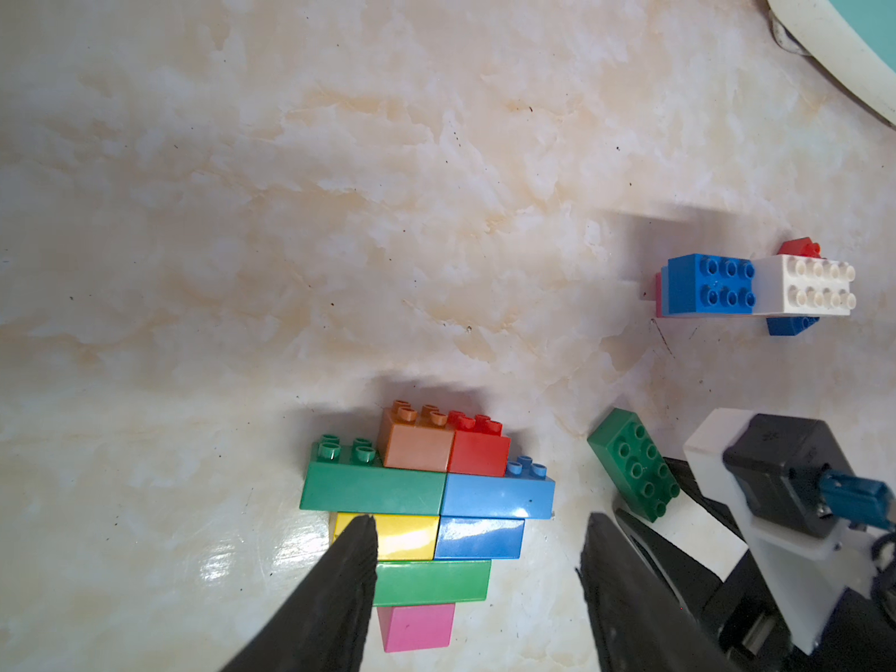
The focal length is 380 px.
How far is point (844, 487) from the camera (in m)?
0.135
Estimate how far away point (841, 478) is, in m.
0.138
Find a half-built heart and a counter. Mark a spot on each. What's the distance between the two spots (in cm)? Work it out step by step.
Half-built heart: pixel (458, 498), depth ≈ 18.2 cm
Counter: pixel (222, 235), depth ≈ 17.7 cm
Offset in the image plane ≈ 16.1 cm
Depth offset = 18.2 - 17.7 = 0.5 cm
Straight-line distance = √(offset in the image plane² + depth offset²) = √(16.1² + 0.5²) = 16.1 cm
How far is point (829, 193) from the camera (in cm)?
36.4
